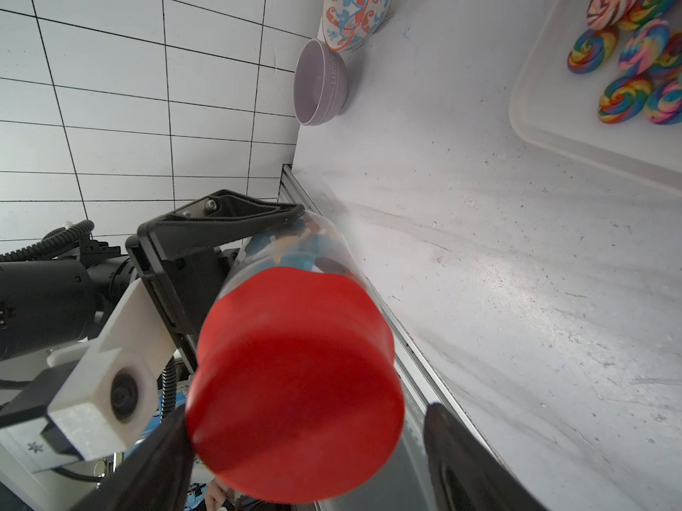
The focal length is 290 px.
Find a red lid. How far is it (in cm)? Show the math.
Position in the image: (294, 414)
Endpoints: (197, 372), (403, 402)
Size in the image = √((403 - 197)² + (402 - 372)²) = 208 px
Actual size ≈ 5.7 cm
Distance from the camera = focal length × actual size / size in the image = 290 × 5.7 / 208 = 7.9 cm
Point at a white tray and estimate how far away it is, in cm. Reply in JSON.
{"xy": [596, 142], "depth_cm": 20.5}
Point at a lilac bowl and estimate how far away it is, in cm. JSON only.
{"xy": [326, 71], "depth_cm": 41.1}
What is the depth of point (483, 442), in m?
0.303
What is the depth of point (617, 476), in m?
0.210
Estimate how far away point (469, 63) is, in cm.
28.5
